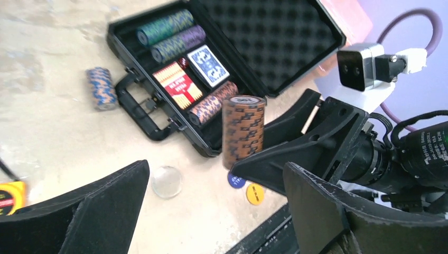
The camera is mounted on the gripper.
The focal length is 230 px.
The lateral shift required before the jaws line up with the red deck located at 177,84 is ten centimetres left.
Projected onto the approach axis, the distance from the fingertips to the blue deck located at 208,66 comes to thirty-nine centimetres.
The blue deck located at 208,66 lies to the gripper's left.
